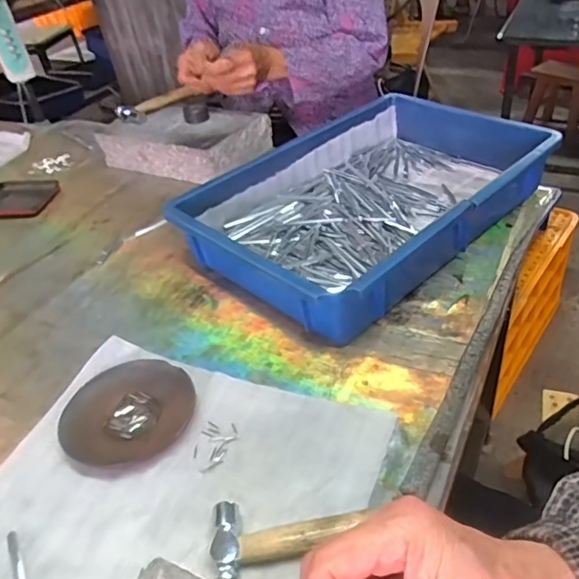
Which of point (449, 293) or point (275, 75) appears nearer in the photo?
point (449, 293)

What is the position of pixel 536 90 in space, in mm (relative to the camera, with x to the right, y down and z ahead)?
(1002, -802, 2184)

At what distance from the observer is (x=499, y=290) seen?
0.553 metres

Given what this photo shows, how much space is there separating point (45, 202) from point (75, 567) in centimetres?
60.1

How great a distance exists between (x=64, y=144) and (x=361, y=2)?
1.920ft

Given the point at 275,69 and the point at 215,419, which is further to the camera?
the point at 275,69

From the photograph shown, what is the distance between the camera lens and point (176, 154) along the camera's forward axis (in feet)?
2.811

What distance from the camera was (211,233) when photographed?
0.596 metres

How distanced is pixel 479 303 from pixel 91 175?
0.688 metres

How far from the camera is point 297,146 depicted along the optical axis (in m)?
0.774

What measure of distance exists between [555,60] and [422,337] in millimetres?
1994

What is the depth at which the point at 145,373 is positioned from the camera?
52.8 centimetres

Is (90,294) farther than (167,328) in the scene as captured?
Yes

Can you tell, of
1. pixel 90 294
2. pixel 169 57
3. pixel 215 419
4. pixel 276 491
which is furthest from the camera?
pixel 169 57

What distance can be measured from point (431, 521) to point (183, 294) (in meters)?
0.471

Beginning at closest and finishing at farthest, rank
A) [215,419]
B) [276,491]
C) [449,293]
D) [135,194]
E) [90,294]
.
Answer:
[276,491]
[215,419]
[449,293]
[90,294]
[135,194]

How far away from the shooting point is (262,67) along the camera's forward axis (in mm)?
932

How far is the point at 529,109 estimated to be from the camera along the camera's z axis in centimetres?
228.4

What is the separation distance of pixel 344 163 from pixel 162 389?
1.501 ft

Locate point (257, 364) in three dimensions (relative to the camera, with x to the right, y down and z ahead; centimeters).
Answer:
(-3.0, 7.5, 54.0)

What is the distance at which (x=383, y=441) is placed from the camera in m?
0.452

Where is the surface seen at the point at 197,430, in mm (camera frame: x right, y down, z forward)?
(-80, 125, 488)

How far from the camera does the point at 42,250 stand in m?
0.772
